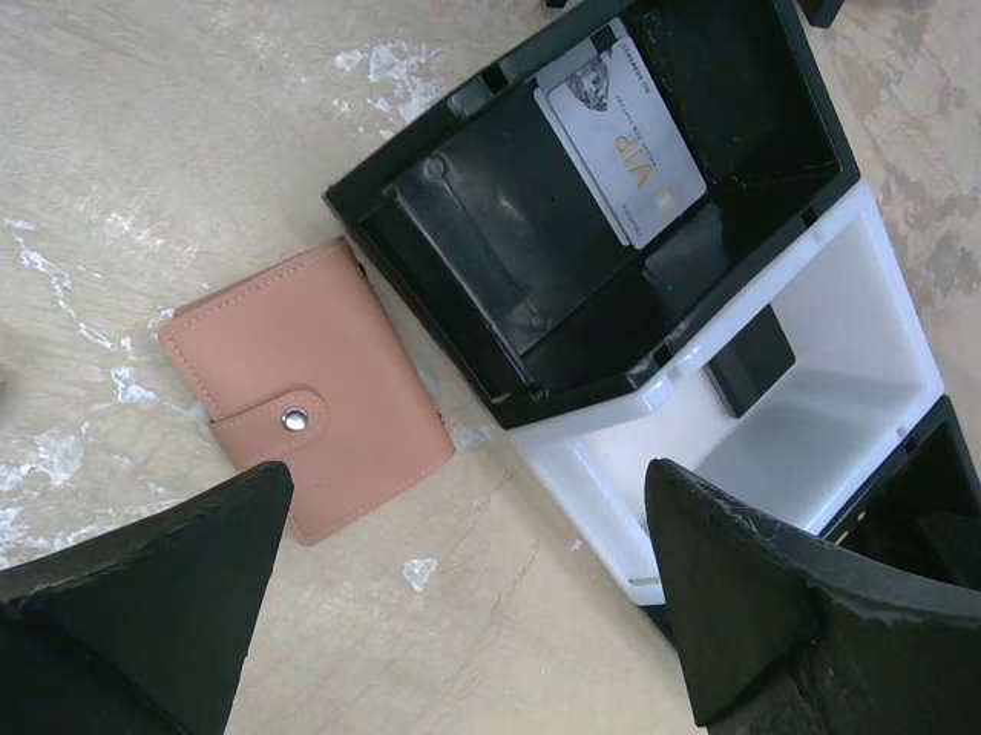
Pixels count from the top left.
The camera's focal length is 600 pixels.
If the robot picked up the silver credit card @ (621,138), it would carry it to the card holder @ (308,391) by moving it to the left in the frame.
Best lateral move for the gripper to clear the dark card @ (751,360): left.
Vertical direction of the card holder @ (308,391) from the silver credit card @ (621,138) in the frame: down
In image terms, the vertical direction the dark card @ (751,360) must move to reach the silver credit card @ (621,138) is up.
